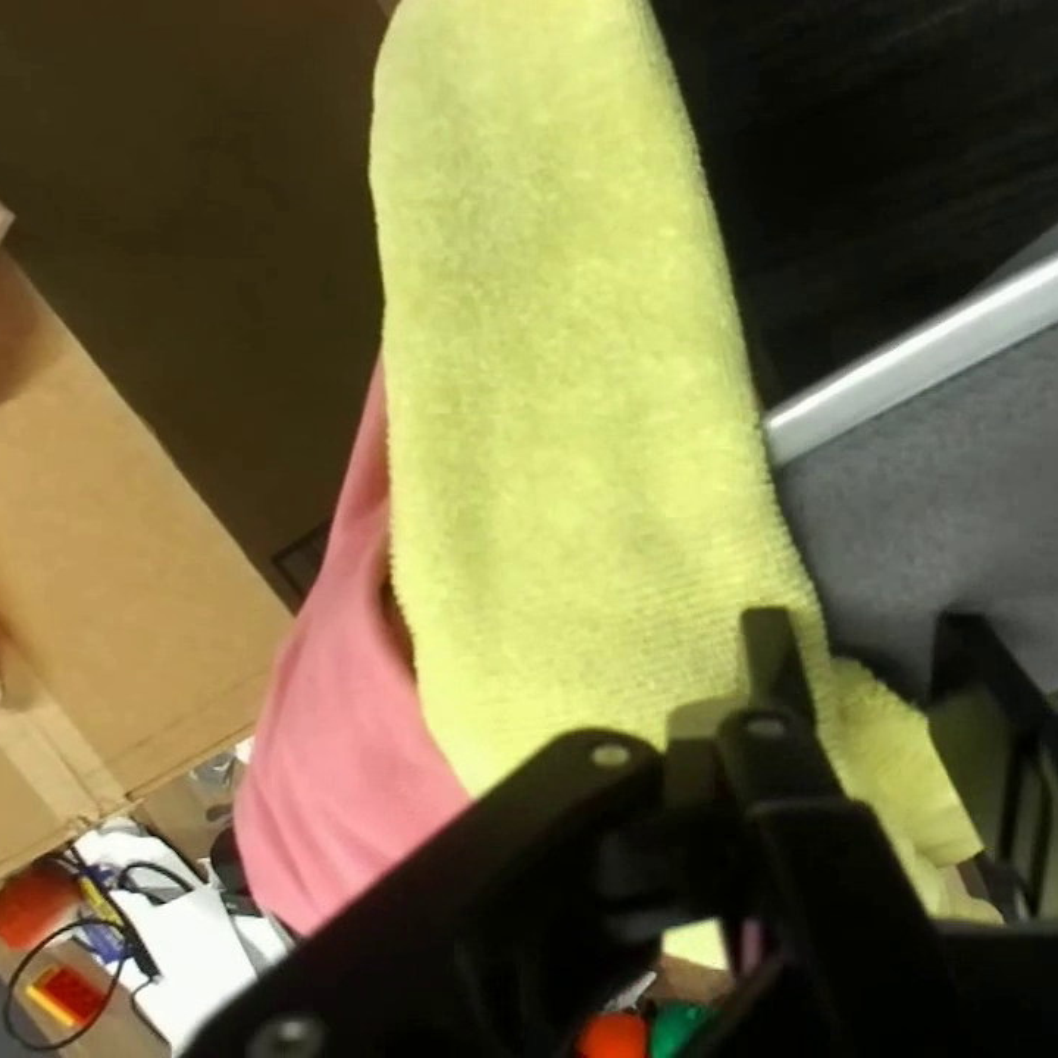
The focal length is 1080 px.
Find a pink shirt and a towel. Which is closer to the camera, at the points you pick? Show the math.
Pink shirt: pixel (348, 795), depth ≈ 22.7 cm
Towel: pixel (589, 538), depth ≈ 17.1 cm
Compare the depths: 17.1 < 22.7
Closer to the camera: towel
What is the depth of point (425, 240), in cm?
18.8
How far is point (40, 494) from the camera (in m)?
0.380
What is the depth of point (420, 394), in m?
0.180
